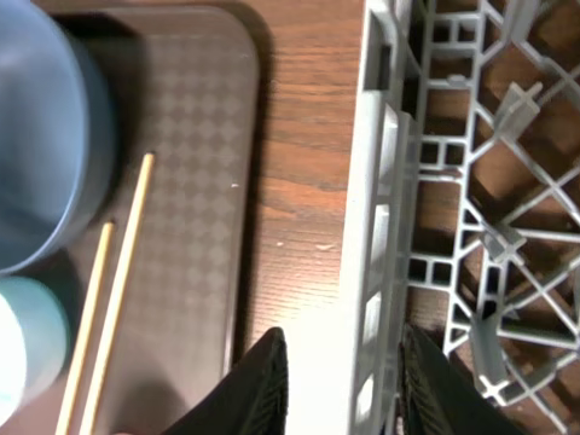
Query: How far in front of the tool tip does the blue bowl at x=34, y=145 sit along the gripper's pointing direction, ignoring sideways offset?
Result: ~25.1 centimetres
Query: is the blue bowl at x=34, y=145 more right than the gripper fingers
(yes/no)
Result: no
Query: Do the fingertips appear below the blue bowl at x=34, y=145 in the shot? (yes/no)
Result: yes
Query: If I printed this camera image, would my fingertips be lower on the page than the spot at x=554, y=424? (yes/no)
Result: no
